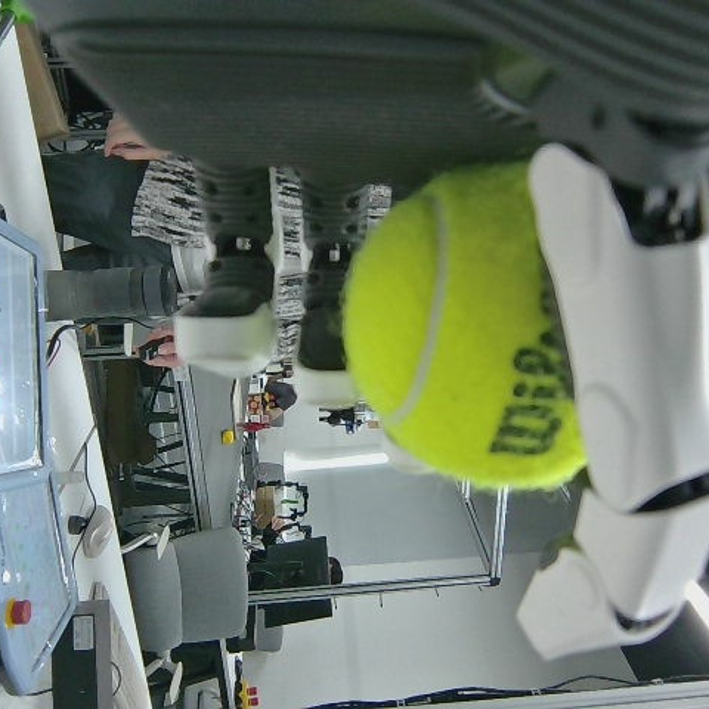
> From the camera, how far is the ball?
10.5 centimeters.
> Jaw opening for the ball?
3.5 centimeters.
